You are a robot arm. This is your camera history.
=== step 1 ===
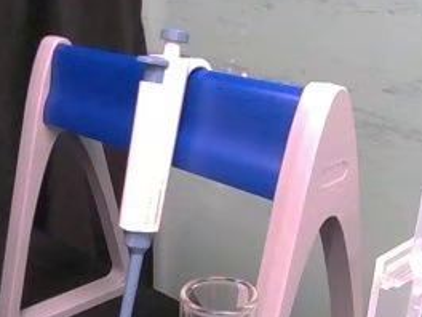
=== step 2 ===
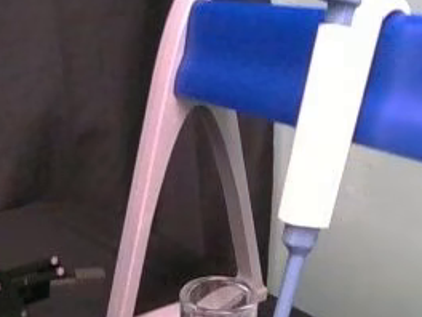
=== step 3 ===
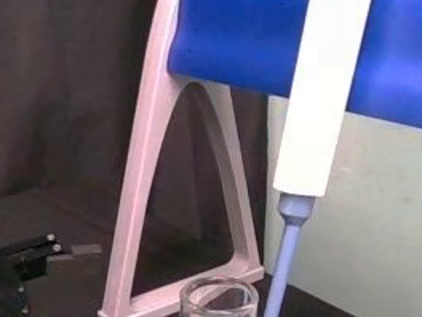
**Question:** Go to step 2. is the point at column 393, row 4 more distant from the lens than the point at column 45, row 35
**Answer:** No

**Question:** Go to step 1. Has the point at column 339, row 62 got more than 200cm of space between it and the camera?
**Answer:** No

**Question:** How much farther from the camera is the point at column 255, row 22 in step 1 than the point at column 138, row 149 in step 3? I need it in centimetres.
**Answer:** 40.6

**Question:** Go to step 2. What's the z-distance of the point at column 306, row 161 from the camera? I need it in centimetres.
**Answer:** 32.8

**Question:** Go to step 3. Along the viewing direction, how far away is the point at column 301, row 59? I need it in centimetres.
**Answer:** 32.8

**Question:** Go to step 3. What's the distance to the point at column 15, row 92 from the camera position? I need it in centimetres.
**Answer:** 75.6

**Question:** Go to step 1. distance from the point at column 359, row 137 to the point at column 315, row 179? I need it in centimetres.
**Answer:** 46.9

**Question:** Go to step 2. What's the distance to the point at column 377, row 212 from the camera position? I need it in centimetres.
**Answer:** 86.0

